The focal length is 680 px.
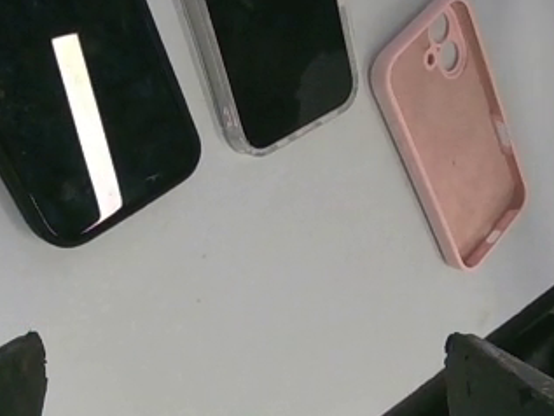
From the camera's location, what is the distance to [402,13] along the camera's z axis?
0.359m

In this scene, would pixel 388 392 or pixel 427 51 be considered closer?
pixel 427 51

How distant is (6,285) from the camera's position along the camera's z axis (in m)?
0.246

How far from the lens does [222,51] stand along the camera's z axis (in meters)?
0.282

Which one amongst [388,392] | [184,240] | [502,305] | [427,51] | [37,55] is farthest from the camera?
[502,305]

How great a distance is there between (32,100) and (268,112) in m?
0.105

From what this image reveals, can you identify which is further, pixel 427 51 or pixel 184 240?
pixel 427 51

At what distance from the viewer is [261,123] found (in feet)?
0.985

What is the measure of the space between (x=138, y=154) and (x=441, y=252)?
8.72 inches

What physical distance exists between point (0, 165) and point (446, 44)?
25.4 cm

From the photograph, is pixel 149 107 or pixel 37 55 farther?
pixel 149 107

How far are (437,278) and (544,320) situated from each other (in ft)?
0.509

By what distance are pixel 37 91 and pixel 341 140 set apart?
160mm

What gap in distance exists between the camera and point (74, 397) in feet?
0.889

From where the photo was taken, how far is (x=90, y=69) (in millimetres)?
244

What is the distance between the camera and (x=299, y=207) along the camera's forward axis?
33.4 centimetres

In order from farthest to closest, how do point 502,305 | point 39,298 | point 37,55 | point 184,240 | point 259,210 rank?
point 502,305, point 259,210, point 184,240, point 39,298, point 37,55

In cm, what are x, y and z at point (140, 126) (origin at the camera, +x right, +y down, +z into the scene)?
(-5.2, -3.0, 26.0)

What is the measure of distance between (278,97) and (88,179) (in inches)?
3.77

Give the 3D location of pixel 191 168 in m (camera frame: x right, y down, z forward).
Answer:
(-0.035, -0.016, 0.277)

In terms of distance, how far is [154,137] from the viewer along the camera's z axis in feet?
0.868

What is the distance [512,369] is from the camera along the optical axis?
118mm

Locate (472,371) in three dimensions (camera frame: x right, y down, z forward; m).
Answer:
(0.038, 0.032, 0.131)
